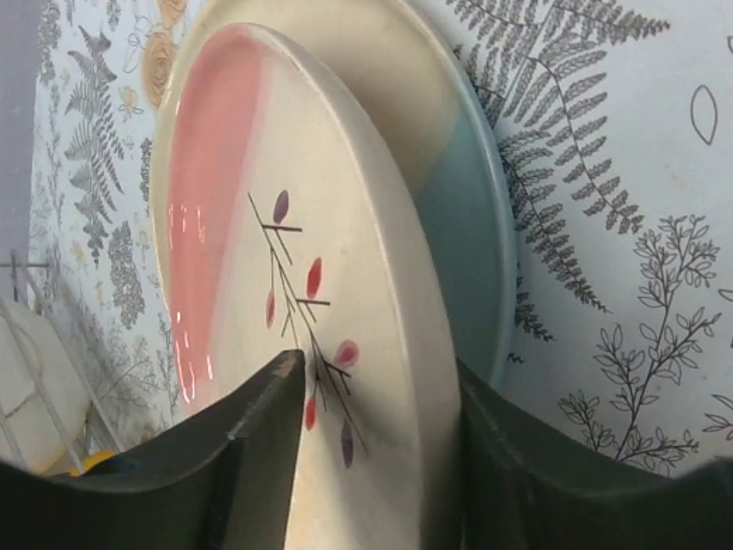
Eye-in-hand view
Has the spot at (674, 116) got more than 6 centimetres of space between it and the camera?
yes

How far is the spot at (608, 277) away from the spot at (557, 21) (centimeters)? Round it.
approximately 7 centimetres

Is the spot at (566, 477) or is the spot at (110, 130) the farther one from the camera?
the spot at (110, 130)

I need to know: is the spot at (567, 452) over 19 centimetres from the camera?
no

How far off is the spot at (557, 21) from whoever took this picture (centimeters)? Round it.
approximately 14 centimetres

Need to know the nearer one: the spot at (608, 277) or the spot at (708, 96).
the spot at (708, 96)

